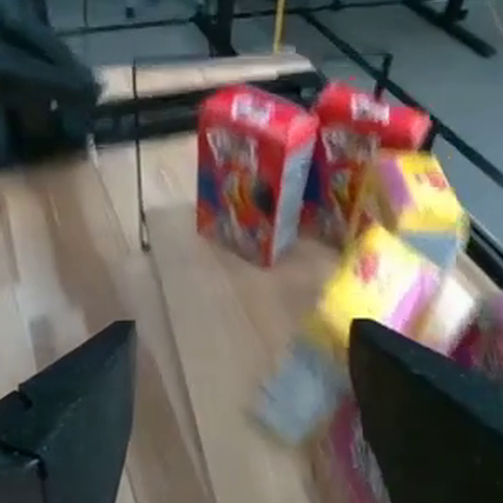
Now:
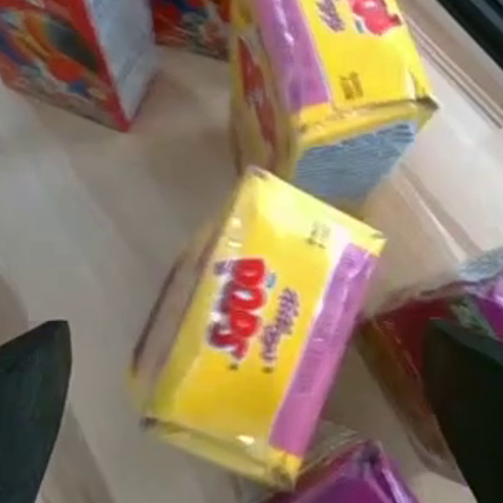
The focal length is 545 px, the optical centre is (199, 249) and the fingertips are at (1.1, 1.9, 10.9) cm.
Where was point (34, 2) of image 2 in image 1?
[252, 170]
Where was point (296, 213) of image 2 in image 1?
[401, 247]
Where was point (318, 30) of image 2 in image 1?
[414, 187]
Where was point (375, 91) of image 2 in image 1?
[440, 216]
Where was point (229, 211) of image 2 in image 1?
[364, 239]
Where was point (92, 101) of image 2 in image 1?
[255, 243]
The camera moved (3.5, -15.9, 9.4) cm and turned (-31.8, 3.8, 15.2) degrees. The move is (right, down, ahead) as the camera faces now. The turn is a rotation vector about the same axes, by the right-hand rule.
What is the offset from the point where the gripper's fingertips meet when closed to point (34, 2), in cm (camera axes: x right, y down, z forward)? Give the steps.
Same point in image 1: (252, 170)
Lens distortion: small
Corrected for the turn = (252, 170) rotated by (31.8, -3.8, -15.2) degrees = (147, -215)
Disparity in y = -215 - 2 = -217 px
Pixels from centre = -215 - 249 = -464 px
Depth = (focal length · move down - pixels from centre · move ahead) / disparity = (545 · (-15.9) - (-464) · 9.4) / (-217) = (-8665.5 - (-4361.6)) / (-217) = -4303.9 / (-217) = 19.8 cm
Right of the camera = (x - centre x) · depth / focal length = (34 - 199) · 19.8 / 545 = -6.0 cm
Down from the camera = (y - centre y) · depth / focal length = (2 - 249) · 19.8 / 545 = -9.0 cm
Offset = (right, down, depth) - fingertips = (-6.0, -9.0, 19.8) - (1.1, 1.9, 10.9) = (-7.1, -10.9, 8.9) cm
Between the fingers? no
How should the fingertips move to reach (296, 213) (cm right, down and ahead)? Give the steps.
Same point in image 1: (401, 247)
Lens distortion: small
Corrected for the turn = (401, 247) rotated by (31.8, -3.8, -15.2) degrees = (343, -147)
Disparity in y = -147 - 213 = -360 px
Pixels from centre = -147 - 249 = -396 px
Depth = (focal length · move down - pixels from centre · move ahead) / disparity = (545 · (-15.9) - (-396) · 9.4) / (-360) = (-8665.5 - (-3722.4)) / (-360) = -4943.1 / (-360) = 13.7 cm
Right of the camera = (x - centre x) · depth / focal length = (296 - 199) · 13.7 / 545 = 2.4 cm
Down from the camera = (y - centre y) · depth / focal length = (213 - 249) · 13.7 / 545 = -0.9 cm
Offset = (right, down, depth) - fingertips = (2.4, -0.9, 13.7) - (1.1, 1.9, 10.9) = (1.3, -2.8, 2.8) cm
Between the fingers? no
